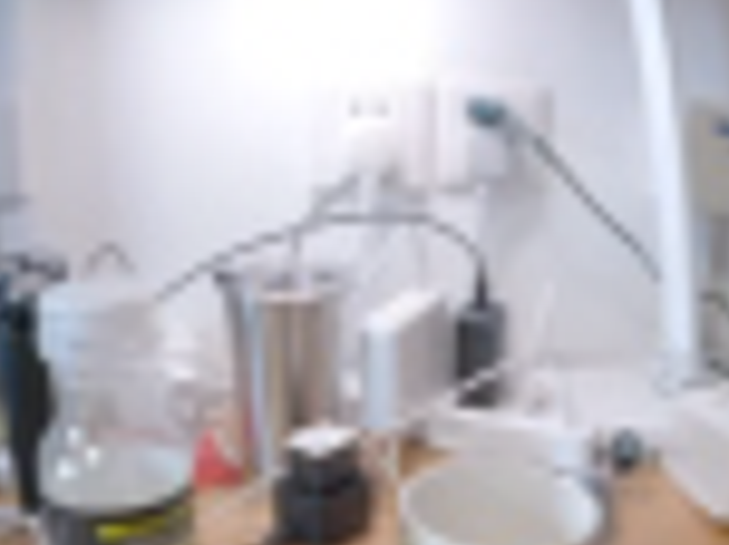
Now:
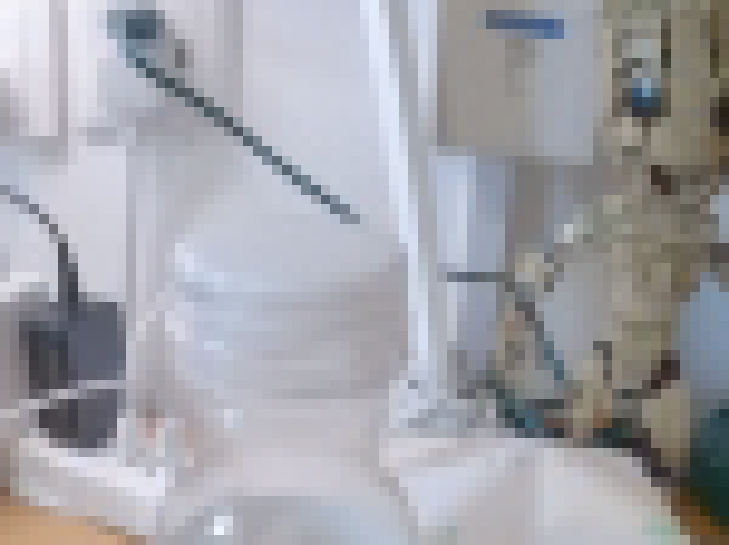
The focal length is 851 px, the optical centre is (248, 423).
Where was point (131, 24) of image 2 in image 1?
[483, 111]
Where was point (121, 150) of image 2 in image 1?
[474, 201]
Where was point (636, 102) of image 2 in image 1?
out of view
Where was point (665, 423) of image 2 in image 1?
out of view
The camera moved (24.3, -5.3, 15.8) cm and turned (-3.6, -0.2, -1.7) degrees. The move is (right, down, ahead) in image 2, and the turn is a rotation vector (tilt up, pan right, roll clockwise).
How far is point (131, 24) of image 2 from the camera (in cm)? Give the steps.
In image 1: (483, 111)
Lens distortion: too large to triangulate
Depth by eye ≈ 39.8 cm
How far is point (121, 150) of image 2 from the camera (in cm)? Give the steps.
In image 1: (474, 201)
Lens distortion: too large to triangulate
Depth by eye ≈ 44.2 cm
